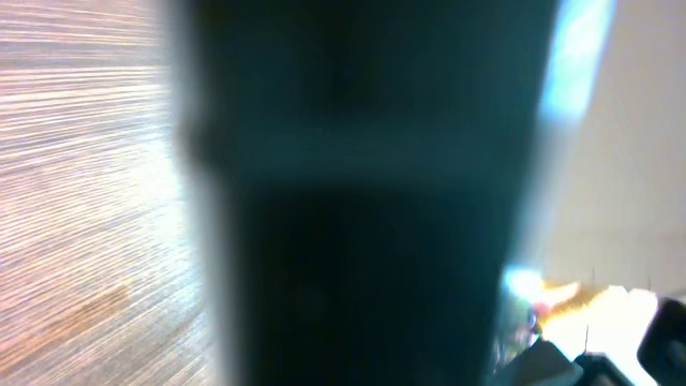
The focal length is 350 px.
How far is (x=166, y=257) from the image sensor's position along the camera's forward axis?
10.26 inches

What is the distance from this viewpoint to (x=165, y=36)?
0.250m

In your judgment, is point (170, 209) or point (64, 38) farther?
point (170, 209)

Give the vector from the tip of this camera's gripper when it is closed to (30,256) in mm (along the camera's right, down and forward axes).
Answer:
(-174, 1, 97)

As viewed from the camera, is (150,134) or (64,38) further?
(150,134)

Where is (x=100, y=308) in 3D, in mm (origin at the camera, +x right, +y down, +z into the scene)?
(-158, 74, 223)

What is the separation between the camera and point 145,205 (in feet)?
0.804

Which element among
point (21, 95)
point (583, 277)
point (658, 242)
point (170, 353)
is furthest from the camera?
point (583, 277)

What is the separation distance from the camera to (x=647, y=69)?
2.043 ft

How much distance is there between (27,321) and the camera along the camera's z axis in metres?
0.193

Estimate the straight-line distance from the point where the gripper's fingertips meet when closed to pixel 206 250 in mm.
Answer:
225

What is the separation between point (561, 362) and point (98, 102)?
0.961ft

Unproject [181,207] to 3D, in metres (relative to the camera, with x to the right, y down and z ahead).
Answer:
(-0.126, 0.010, 0.269)

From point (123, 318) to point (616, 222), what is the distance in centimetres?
88.8

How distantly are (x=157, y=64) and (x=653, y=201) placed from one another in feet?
2.911

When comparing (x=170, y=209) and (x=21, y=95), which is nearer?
(x=21, y=95)

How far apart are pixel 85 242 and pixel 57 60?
108 millimetres

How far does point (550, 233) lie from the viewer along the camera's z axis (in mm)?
792

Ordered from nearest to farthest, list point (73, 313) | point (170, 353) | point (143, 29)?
point (73, 313) → point (143, 29) → point (170, 353)

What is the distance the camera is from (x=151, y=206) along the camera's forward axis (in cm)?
24.9

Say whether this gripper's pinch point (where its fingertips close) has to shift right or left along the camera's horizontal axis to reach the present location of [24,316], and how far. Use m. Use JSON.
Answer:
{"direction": "left", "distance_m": 0.177}

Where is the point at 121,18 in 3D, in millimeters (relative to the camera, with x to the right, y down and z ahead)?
(-145, -115, 225)

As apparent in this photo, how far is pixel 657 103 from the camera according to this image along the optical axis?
636mm

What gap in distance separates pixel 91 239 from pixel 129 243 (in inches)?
0.93

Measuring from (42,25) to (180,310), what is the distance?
20.6cm

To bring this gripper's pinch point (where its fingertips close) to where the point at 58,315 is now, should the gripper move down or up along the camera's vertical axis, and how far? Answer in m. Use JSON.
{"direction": "down", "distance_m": 0.039}

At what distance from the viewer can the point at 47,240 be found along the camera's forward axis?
19.8 cm
